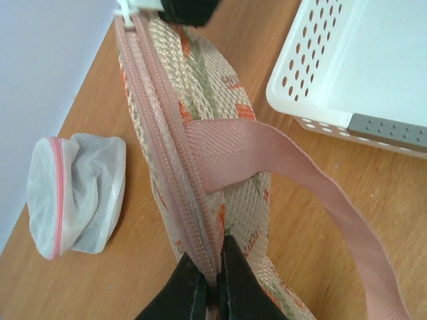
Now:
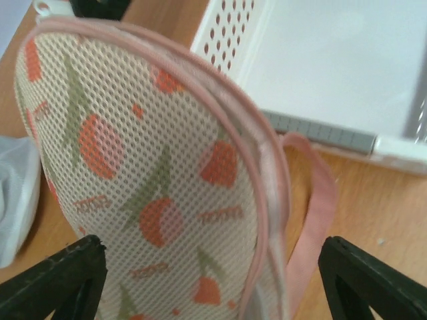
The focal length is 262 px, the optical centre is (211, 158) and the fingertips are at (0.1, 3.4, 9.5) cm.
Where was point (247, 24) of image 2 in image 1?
[333, 30]
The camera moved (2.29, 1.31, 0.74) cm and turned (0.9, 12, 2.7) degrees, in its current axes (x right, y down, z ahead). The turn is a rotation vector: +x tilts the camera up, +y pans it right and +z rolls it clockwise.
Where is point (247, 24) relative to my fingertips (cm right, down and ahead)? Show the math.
Match in image 1: (333, 30)
Lens distortion: small, but the shift is too small to rely on once the turn is undone
Estimated depth: about 28.5 cm
Right of the camera = (x - centre x) * depth / focal length = (247 - 211) * 28.5 / 262 = 3.9 cm
Down from the camera = (y - centre y) * depth / focal length = (24 - 158) * 28.5 / 262 = -14.6 cm
Offset = (right, down, depth) - fingertips = (3.9, -14.6, 28.5) - (0.1, 3.4, 9.5) = (3.8, -18.0, 19.0) cm
Between the fingers? no
